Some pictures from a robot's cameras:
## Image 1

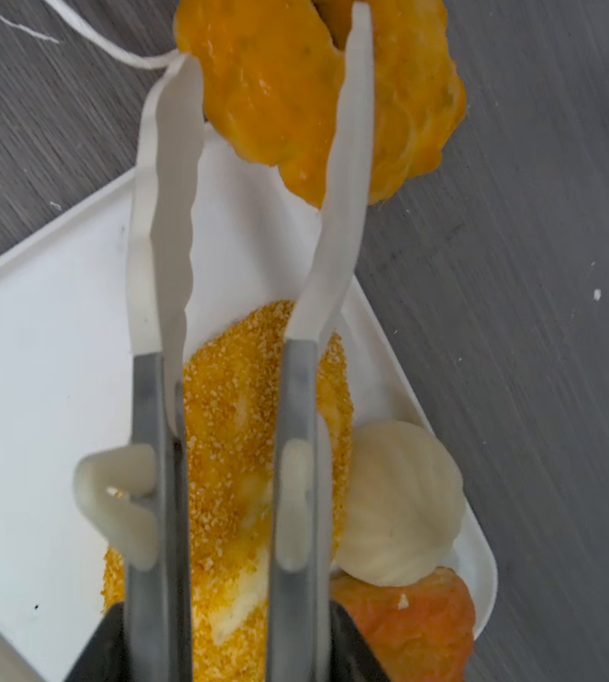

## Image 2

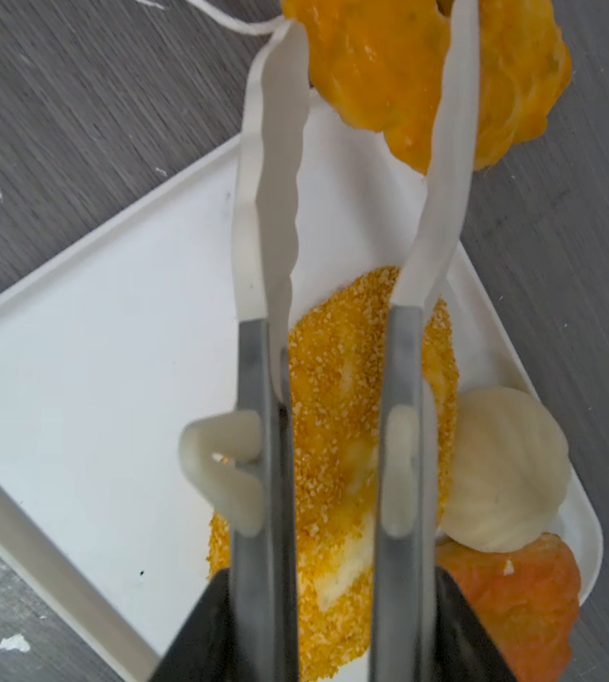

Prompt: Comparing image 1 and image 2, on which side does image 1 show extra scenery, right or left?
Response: right

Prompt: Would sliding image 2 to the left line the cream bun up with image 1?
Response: yes

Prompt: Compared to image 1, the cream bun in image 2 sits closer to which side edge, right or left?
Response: right

